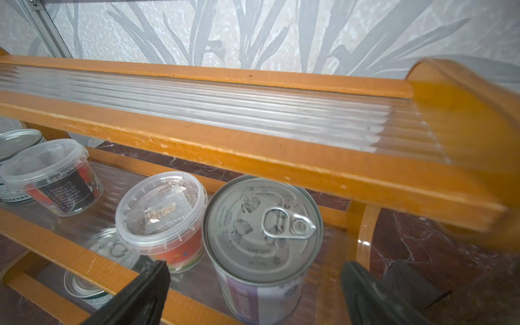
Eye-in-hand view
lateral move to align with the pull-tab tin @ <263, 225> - Right: 0.5 centimeters.
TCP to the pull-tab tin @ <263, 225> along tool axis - 2.3 centimeters.
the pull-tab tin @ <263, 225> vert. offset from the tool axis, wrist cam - Up: 0.5 centimeters.
